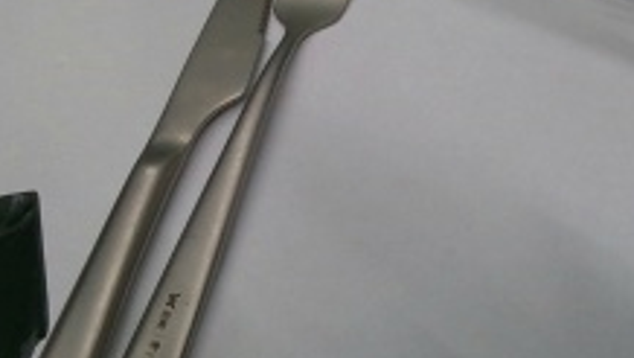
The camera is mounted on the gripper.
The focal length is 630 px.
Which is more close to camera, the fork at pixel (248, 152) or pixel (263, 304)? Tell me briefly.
Pixel (263, 304), by the look of it.

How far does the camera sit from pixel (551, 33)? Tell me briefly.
Looks like 18.2 centimetres.

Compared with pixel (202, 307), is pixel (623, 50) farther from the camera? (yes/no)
yes

